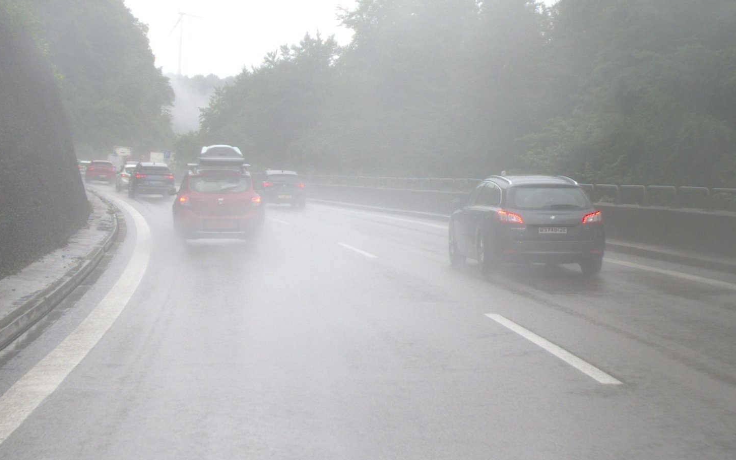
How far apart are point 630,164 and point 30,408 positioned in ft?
159

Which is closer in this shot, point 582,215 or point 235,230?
point 582,215

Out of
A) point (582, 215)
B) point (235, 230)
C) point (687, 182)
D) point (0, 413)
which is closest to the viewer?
point (0, 413)

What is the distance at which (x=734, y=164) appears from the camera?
54.7 metres

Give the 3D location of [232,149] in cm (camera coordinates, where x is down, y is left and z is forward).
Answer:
(-148, 251, 3219)

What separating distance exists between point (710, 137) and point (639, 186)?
9.01ft

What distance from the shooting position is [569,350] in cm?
1480

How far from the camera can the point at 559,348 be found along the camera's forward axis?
48.9 feet

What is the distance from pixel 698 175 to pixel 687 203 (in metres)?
1.08

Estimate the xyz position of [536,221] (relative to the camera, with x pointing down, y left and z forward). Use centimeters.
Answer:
(-12, -232, 2406)

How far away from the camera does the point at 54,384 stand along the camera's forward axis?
12.3 metres

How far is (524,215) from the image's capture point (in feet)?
78.9

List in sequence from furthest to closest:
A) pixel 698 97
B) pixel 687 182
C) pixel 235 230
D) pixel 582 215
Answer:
pixel 698 97
pixel 687 182
pixel 235 230
pixel 582 215

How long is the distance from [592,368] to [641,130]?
144 feet

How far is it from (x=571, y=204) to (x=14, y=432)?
584 inches

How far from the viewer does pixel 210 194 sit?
32.0 metres

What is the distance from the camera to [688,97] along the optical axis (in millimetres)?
55288

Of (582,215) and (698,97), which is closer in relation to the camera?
(582,215)

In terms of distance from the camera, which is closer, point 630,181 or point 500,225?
point 500,225

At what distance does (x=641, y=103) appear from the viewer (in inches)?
2591

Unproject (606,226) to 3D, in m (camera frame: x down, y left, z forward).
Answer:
(-0.05, -3.28, 24.02)

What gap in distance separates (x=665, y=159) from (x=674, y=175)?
0.69m

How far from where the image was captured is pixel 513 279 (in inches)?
949
